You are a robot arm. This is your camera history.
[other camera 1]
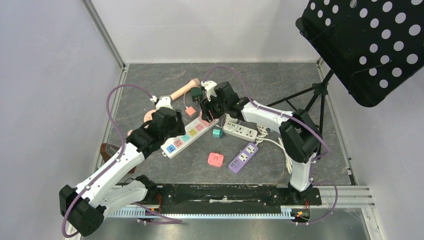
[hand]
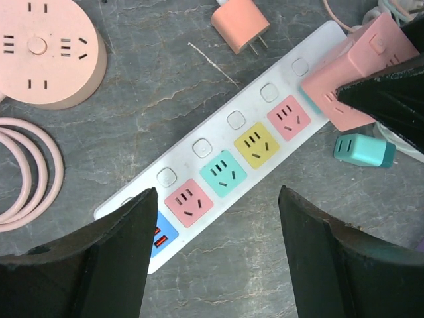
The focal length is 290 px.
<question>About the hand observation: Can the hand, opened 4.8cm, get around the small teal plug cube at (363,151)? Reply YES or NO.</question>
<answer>YES.</answer>
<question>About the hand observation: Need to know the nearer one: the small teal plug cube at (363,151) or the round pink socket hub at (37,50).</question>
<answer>round pink socket hub</answer>
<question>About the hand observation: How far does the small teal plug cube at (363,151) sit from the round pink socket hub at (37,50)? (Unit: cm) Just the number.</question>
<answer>31.0</answer>
